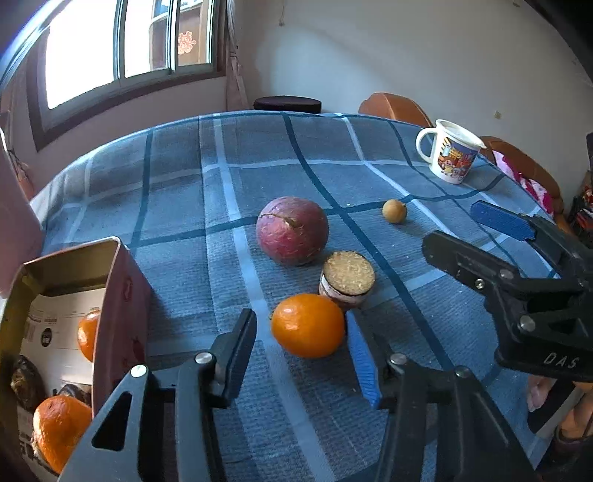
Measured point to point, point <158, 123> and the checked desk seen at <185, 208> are 143cm apart.
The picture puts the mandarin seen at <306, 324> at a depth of 11cm.
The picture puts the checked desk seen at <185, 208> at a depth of 21cm.
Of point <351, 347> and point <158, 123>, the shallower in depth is point <351, 347>.
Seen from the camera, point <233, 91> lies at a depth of 175cm.
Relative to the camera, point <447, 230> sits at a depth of 21cm.
